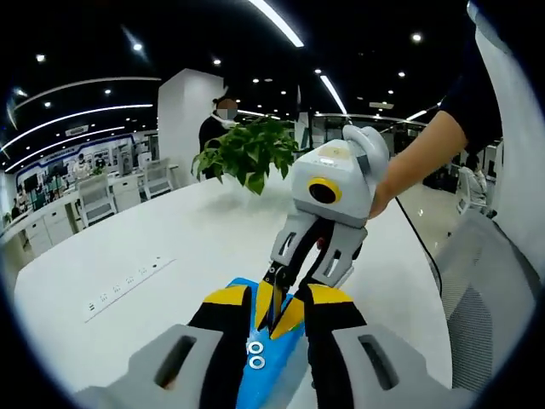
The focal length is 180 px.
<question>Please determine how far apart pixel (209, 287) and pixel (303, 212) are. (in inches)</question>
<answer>9.2 inches</answer>
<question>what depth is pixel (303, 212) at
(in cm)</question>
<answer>18.3 centimeters</answer>
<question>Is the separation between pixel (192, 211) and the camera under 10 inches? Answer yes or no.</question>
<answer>no</answer>
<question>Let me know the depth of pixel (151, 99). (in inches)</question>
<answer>127.4 inches</answer>
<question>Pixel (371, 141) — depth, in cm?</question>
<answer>12.3 centimeters</answer>
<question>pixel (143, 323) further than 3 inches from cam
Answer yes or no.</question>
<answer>yes</answer>
